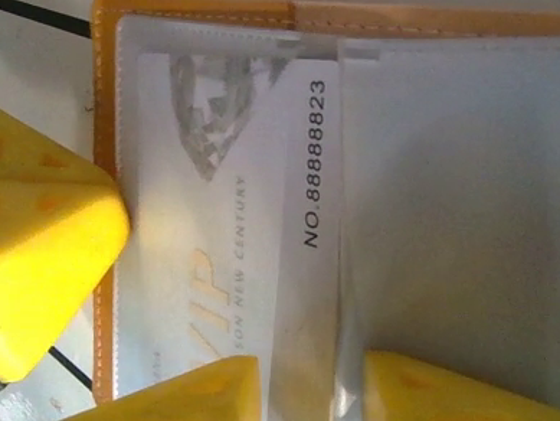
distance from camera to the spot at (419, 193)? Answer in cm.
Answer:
About 8.0 cm
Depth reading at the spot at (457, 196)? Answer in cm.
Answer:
About 7.7 cm
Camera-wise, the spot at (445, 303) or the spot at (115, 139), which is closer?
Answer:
The spot at (445, 303)
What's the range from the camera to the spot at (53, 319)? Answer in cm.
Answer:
About 11.4 cm
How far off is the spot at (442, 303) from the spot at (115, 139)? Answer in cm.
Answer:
About 7.7 cm
